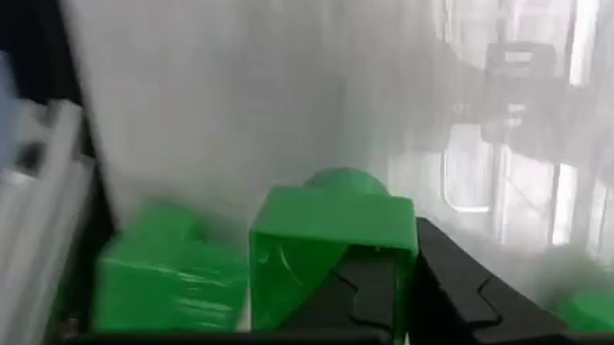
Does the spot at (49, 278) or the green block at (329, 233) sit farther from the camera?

spot at (49, 278)

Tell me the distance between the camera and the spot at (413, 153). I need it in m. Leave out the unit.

0.133

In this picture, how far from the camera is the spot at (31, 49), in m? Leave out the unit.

0.133

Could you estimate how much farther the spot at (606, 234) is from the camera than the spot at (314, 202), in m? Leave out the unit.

0.038

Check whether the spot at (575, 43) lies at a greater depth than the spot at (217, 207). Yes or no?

no

